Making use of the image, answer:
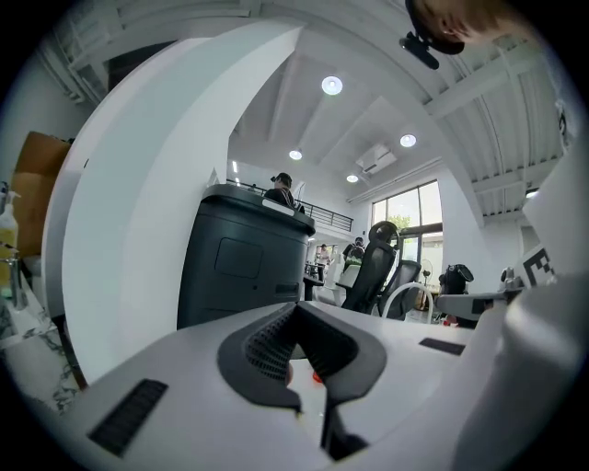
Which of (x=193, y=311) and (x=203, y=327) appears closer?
(x=203, y=327)

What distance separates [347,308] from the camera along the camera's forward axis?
2.303 feet

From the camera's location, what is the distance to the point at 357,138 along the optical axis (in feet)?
14.19

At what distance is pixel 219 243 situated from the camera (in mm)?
433

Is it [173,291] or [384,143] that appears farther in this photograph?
[384,143]

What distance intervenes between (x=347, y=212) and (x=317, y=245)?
2.34 m

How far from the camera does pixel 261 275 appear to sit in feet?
1.66

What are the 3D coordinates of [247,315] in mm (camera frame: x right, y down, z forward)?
(-31, 51, 80)

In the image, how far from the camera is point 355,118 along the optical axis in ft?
12.04

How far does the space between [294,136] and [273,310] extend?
21.193ft

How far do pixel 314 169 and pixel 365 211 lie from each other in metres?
3.21

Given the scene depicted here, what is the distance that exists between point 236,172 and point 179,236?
6.37m

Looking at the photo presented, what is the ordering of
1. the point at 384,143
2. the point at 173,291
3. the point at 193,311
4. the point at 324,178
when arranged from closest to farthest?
the point at 173,291 < the point at 193,311 < the point at 384,143 < the point at 324,178

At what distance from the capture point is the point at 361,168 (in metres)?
5.54

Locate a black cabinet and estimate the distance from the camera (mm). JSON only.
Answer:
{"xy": [241, 268], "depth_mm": 465}

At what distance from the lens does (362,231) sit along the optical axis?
638.2 cm

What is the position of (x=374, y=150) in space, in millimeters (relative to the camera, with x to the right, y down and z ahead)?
(2885, -3165, 4233)

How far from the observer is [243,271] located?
1.536 feet
